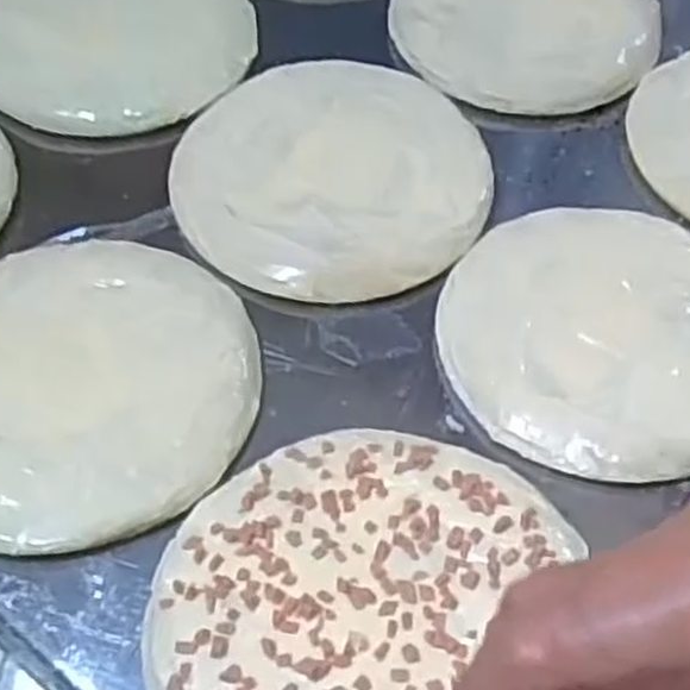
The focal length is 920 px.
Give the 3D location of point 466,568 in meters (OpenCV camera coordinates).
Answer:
(0.060, 0.109, 0.443)

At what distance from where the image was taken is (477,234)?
58.1 centimetres

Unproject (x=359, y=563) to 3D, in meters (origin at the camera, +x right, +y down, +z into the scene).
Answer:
(0.007, 0.107, 0.447)

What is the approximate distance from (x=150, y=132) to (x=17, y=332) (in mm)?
192

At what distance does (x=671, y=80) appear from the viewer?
0.666m

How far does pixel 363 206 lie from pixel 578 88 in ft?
0.658

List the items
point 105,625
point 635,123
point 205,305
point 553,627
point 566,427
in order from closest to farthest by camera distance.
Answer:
point 553,627, point 105,625, point 566,427, point 205,305, point 635,123

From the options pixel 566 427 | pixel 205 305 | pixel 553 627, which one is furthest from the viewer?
pixel 205 305

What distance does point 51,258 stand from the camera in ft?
1.889

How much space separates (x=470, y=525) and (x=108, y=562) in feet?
0.594

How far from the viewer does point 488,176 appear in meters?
0.614

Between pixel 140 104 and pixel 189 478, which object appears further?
pixel 140 104

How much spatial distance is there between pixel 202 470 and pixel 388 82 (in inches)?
12.94

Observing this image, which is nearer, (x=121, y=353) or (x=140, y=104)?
(x=121, y=353)

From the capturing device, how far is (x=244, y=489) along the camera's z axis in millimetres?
470

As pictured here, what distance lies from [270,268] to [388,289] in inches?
2.87

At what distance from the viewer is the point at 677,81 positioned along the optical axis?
665 mm

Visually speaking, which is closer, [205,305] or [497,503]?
[497,503]

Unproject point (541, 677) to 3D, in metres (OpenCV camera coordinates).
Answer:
(0.061, 0.103, 0.278)

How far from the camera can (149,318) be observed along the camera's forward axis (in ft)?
1.761

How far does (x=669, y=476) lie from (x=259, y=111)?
36.5cm

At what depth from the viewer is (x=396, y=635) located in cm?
42.0

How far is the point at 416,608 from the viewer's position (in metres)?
0.432
